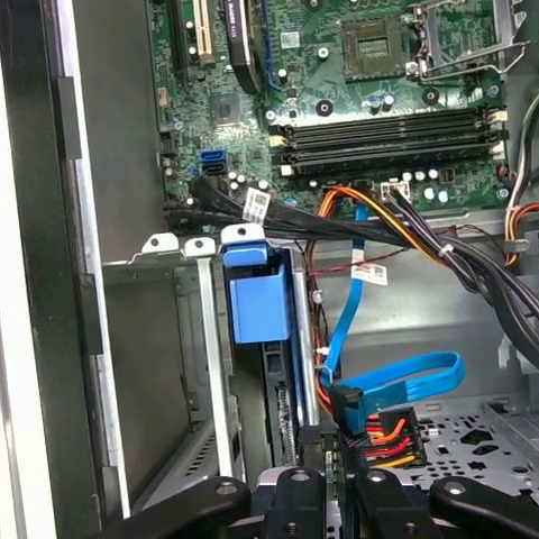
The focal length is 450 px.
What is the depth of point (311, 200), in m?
0.319
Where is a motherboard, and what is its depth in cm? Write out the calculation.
Location: (290, 100)
Edges: (156, 105), (502, 105)
Size in pixels = 502 − 156 = 346 px
Real size ≈ 24.6 cm
Depth = focal length × real size ÷ size in pixels = 450 × 24.6 ÷ 346 = 32.0 cm
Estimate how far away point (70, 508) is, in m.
0.169
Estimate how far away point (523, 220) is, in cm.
29.1
